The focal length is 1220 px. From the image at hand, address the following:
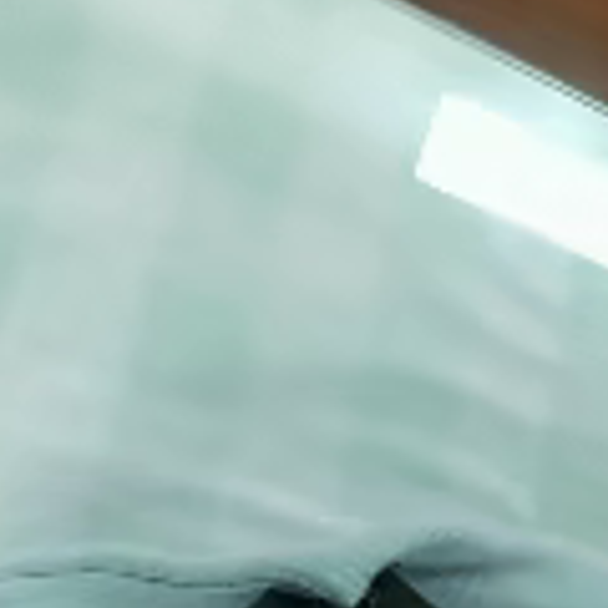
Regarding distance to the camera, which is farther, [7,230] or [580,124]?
[580,124]

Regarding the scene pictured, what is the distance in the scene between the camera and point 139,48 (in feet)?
1.316

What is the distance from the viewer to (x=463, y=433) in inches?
16.26

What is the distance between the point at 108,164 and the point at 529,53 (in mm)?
191

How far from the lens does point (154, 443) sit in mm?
366

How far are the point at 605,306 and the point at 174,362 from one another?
172mm

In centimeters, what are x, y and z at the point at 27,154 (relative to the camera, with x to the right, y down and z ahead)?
(-8.3, -4.5, 37.6)

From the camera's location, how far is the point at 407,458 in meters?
0.401

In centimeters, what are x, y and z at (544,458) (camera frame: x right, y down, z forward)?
(8.5, 5.4, 42.4)

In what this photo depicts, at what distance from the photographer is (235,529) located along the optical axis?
369 millimetres

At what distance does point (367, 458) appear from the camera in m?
0.395

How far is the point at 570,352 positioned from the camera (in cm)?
44.1

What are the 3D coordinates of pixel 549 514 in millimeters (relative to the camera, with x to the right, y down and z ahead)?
(86, 73, 419)

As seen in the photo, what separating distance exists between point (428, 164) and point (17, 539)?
0.639 feet

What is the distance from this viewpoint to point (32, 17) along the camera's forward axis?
389 mm

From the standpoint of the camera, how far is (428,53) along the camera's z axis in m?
0.449

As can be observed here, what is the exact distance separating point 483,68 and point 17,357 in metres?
0.208

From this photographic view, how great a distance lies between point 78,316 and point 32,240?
0.026 m

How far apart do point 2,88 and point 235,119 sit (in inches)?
2.95

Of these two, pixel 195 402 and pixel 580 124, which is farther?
pixel 580 124
